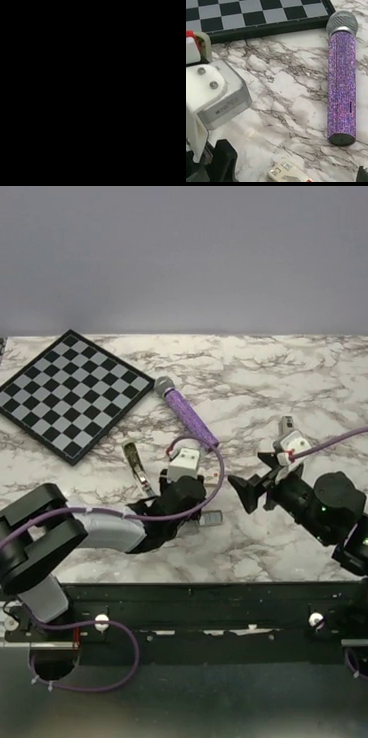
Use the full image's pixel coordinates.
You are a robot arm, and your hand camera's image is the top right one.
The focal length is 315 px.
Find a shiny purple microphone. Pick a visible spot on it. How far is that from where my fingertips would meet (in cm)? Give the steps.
Where the fingertips would meet: pixel (281, 180), depth ~ 14.9 cm
Shiny purple microphone: pixel (342, 77), depth ~ 43.0 cm
Ahead = object depth - fingertip depth = 43.0 - 14.9 = 28.1 cm
Right of the fingertips ~ 7.1 cm
Down from the fingertips ~ -10.3 cm
Total distance = sqrt(ahead**2 + right**2 + down**2) = sqrt(28.1**2 + 7.1**2 + (-10.3)**2) = 30.8 cm
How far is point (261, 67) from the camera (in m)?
0.49
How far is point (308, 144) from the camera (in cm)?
41.6
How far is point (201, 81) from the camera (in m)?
0.22
